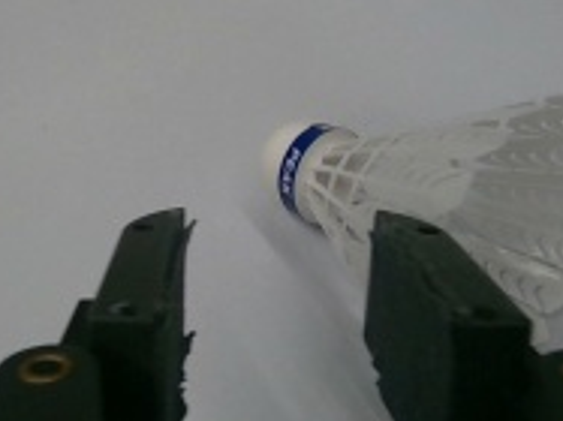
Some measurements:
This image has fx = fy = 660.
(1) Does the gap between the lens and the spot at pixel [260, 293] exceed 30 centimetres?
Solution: no
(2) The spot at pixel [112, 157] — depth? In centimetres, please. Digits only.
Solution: 21.3
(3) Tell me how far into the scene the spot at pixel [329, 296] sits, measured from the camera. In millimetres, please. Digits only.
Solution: 170
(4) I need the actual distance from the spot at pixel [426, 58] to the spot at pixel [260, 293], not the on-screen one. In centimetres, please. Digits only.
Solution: 9.7
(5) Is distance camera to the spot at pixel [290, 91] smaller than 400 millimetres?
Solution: yes
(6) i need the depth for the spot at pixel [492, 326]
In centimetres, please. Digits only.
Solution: 7.4
